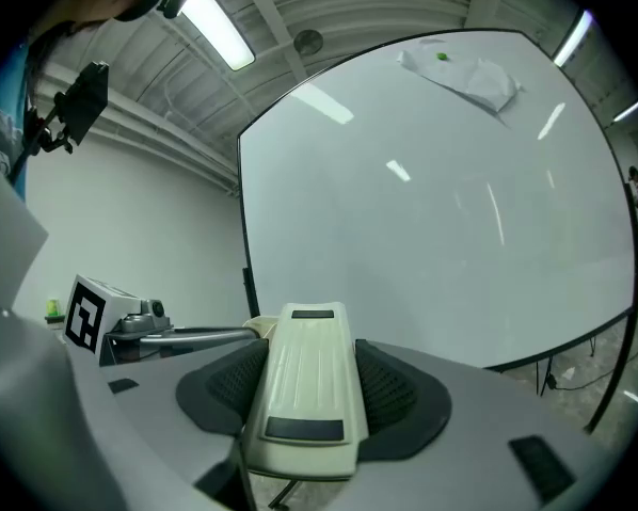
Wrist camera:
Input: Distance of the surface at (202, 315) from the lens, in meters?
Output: 1.532
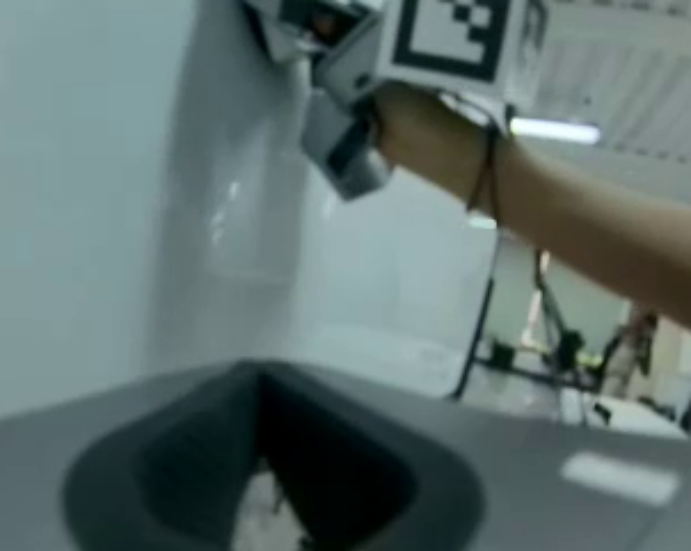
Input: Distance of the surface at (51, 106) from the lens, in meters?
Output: 0.132
